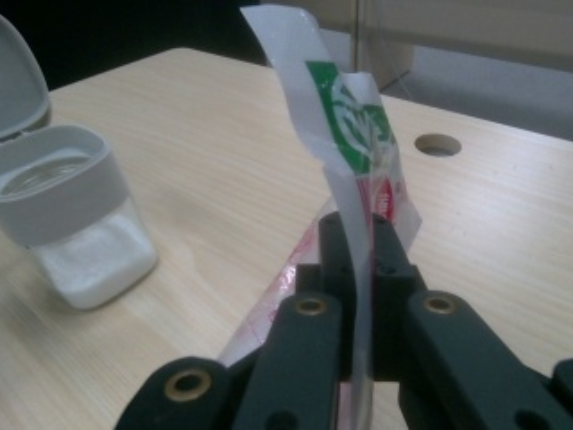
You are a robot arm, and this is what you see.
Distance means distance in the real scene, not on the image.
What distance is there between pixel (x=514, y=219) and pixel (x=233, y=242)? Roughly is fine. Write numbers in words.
twenty-four centimetres
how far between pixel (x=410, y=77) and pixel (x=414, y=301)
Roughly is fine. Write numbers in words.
two hundred thirty-one centimetres
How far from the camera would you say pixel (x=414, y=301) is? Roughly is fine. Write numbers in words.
seven centimetres
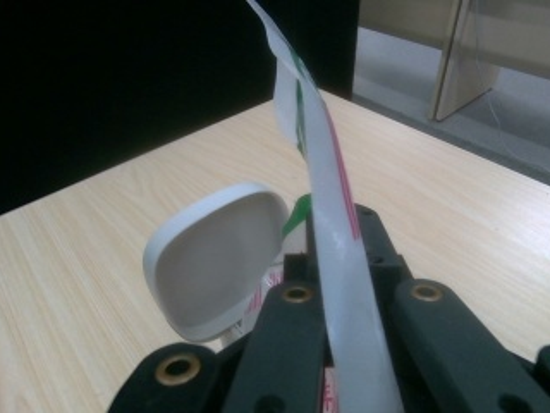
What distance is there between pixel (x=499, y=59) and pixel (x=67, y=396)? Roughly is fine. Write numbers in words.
one hundred seventy-four centimetres
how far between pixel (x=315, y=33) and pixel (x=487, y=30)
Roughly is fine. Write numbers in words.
seventy-two centimetres
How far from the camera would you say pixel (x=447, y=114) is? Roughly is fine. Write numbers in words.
one hundred seventy-seven centimetres
